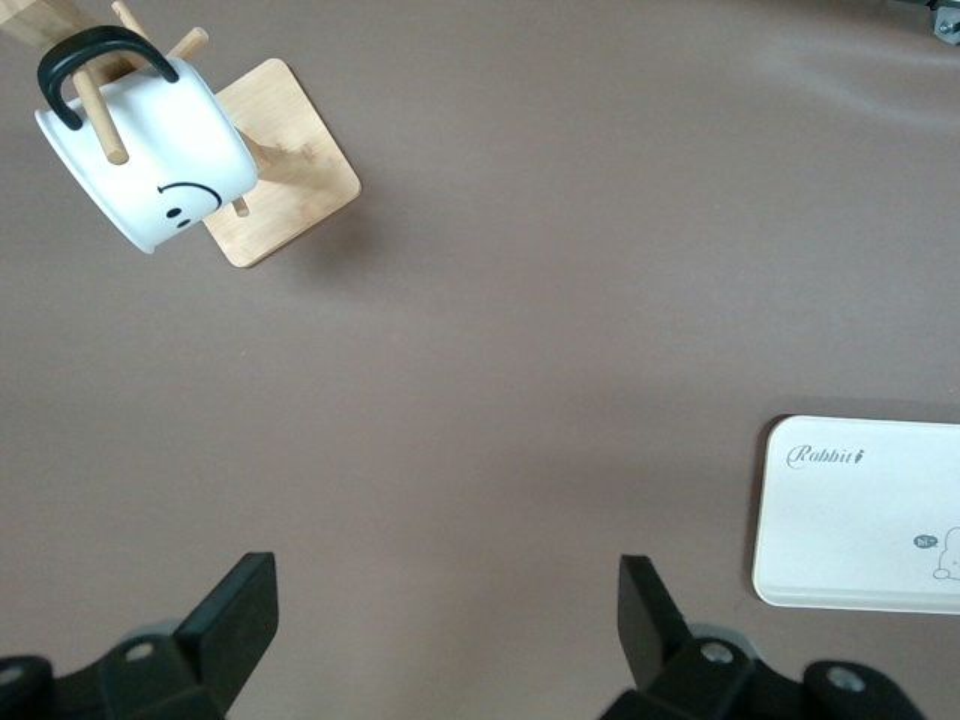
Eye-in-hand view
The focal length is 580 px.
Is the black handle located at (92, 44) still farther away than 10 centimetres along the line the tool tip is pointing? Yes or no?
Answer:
Yes.
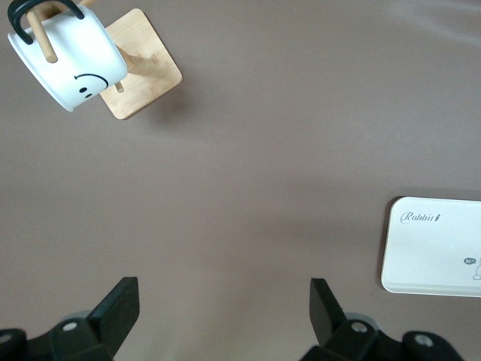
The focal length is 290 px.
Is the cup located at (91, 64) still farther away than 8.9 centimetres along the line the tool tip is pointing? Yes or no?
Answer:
Yes.
